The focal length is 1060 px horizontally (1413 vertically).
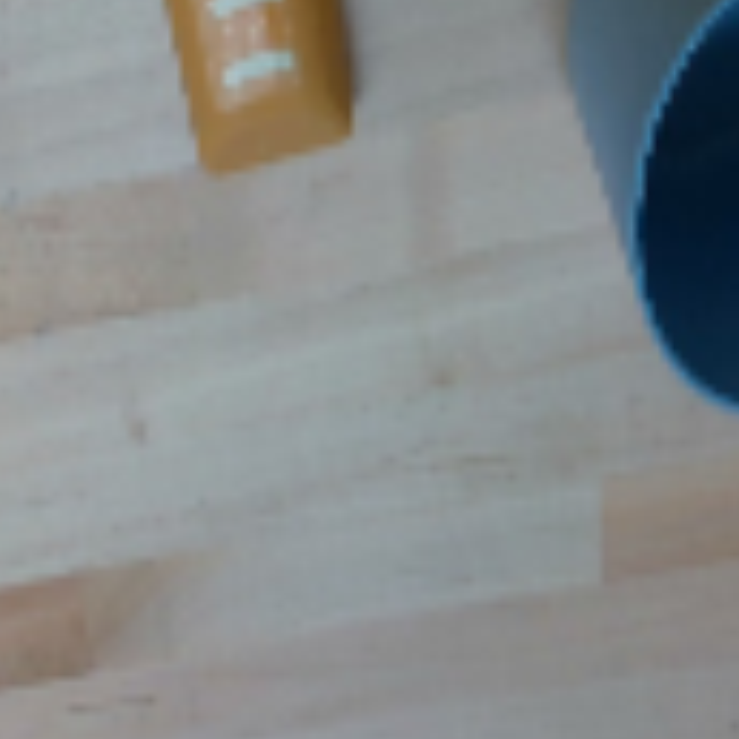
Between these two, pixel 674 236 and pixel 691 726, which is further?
pixel 691 726

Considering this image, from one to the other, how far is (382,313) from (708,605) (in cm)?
15.0

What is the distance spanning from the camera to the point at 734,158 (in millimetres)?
337

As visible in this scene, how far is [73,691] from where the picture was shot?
16.00 inches

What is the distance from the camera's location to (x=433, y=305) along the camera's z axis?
1.160ft

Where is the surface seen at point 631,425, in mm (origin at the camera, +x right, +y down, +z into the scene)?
(91, 14, 367)

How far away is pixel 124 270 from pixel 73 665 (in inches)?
4.88

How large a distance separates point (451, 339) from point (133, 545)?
129 mm

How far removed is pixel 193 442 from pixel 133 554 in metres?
0.042

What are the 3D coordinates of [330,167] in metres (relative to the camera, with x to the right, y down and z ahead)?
(-0.012, -0.048, 0.339)

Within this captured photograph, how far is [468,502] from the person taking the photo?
378mm

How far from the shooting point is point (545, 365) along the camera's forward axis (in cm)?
36.0

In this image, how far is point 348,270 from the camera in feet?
1.146

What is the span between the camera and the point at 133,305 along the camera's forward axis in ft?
1.161

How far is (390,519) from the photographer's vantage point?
14.99 inches

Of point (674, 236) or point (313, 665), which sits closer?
point (674, 236)

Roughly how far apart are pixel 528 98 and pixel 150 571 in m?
0.185

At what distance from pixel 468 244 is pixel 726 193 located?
80mm

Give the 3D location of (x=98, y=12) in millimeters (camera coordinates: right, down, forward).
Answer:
(-82, -81, 322)

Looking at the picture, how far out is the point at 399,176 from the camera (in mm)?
339
